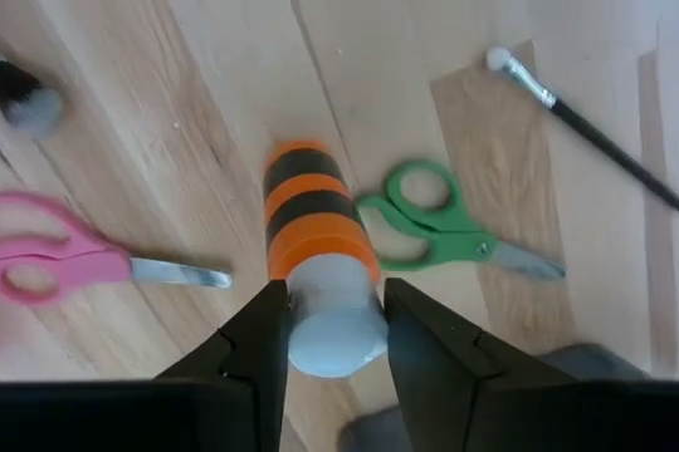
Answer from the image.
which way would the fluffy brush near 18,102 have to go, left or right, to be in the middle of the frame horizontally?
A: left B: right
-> B
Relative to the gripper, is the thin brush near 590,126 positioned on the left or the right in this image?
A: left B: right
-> B
